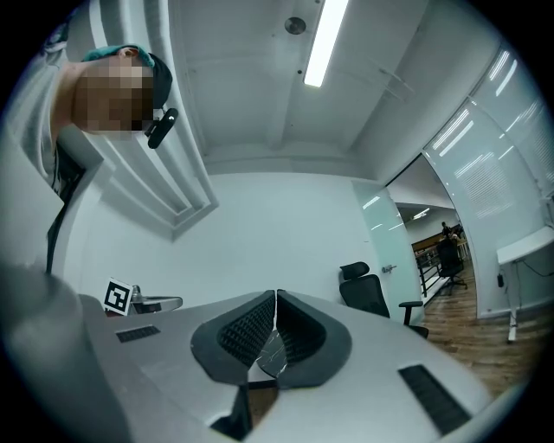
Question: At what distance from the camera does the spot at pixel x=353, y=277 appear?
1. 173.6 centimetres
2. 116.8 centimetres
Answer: 2

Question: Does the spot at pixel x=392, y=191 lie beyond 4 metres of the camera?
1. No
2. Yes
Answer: 1

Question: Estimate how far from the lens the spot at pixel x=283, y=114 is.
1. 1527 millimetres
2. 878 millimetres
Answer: 1

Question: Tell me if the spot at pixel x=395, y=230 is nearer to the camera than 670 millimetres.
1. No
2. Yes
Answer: 1

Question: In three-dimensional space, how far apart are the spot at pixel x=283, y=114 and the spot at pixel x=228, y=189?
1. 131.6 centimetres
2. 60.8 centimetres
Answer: 1

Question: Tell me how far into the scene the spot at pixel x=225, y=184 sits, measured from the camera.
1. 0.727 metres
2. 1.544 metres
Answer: 2

